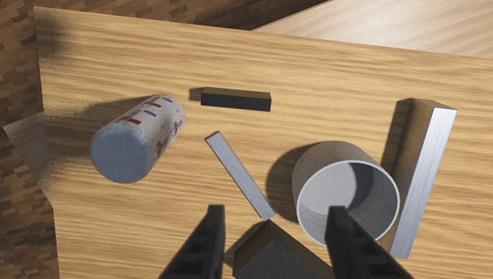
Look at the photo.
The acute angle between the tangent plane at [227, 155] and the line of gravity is 90 deg.
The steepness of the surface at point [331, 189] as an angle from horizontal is 0 deg.
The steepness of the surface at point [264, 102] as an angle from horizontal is 1 deg.
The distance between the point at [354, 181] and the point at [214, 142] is 18.1 centimeters.
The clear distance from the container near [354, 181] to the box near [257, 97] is 7.4 centimeters.
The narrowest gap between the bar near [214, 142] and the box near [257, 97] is 3.8 centimeters.
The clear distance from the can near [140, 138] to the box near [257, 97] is 3.0 centimeters.
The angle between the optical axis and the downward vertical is 19 deg.
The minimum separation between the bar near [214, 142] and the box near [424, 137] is 13.5 centimeters.
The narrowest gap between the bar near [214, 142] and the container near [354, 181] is 3.4 centimeters.
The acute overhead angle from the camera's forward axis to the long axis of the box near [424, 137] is 2 deg.
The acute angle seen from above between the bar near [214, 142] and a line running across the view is 57 deg.
